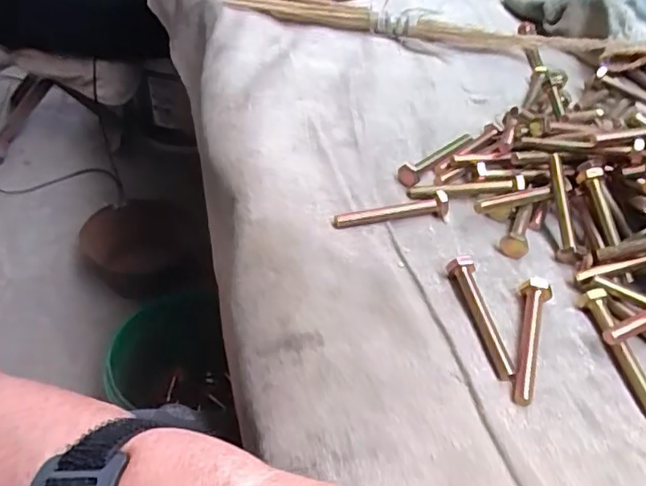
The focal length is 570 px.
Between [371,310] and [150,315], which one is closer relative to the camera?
[371,310]

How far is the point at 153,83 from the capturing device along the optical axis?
1147 mm

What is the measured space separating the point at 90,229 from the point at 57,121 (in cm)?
53.9

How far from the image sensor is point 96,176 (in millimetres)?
1149

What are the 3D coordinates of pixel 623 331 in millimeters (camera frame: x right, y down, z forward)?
(139, 41, 262)

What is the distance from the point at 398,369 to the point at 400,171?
13.8 cm

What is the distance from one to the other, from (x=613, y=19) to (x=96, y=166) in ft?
3.277

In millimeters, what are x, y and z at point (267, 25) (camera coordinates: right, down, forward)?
(-47, -182, 477)

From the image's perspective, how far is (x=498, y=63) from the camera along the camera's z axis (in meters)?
0.456

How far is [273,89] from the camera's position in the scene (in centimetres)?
40.8

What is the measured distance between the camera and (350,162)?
0.357 meters

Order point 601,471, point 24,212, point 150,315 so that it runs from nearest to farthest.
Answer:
point 601,471
point 150,315
point 24,212

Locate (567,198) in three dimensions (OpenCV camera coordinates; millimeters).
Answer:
(141, -26, 329)

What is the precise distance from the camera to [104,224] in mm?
907

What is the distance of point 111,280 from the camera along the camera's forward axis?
2.837 feet

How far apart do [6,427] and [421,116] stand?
1.010ft

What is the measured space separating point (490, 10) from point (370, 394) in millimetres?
422

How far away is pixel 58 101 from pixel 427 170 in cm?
120.1

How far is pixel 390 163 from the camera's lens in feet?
1.169

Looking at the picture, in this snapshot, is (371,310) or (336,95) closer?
(371,310)

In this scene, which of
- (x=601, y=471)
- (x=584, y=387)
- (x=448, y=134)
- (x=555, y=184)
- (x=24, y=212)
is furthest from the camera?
(x=24, y=212)

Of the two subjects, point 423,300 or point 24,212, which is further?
point 24,212

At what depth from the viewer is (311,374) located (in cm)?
24.8
